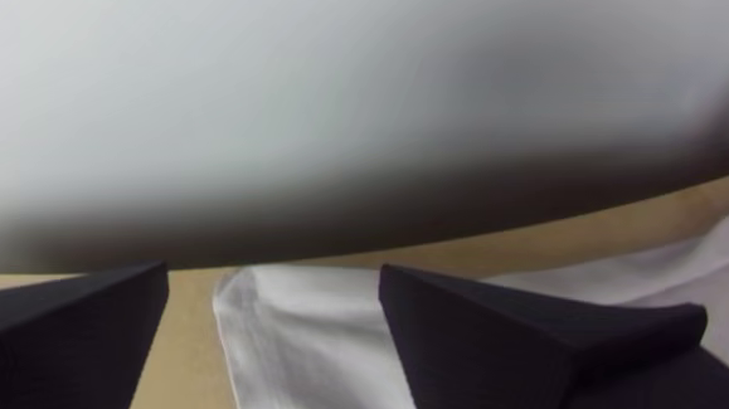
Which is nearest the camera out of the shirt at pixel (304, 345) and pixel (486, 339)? pixel (486, 339)
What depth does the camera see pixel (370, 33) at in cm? 24.6
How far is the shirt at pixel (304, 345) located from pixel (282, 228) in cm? 18.4
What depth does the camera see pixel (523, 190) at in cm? 39.0
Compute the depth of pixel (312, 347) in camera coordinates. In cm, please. 18.0
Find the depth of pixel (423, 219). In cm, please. 38.6
